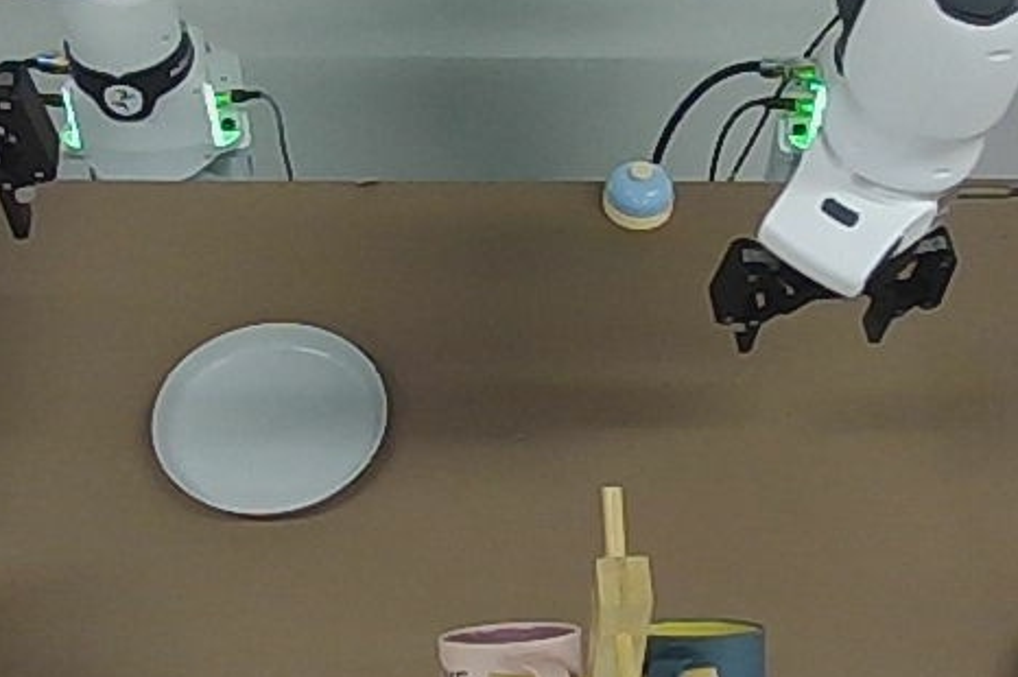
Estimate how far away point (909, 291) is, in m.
0.887
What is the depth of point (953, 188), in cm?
73.0
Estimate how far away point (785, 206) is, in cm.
73.4
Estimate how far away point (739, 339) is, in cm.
90.4
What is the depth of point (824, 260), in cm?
72.3
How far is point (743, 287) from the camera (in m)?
0.836
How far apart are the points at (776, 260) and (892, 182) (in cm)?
12.7
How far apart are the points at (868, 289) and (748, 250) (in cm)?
8.3
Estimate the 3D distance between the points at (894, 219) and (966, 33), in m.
0.123
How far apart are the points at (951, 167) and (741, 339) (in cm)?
22.5
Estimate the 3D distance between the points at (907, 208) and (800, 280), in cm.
12.4
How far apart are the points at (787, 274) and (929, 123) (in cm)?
17.8
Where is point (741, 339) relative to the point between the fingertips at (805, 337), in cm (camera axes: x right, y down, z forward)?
-4.8, 0.3, -2.3
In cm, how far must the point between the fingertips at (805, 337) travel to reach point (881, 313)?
5.5
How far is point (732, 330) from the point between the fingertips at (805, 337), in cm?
6.0
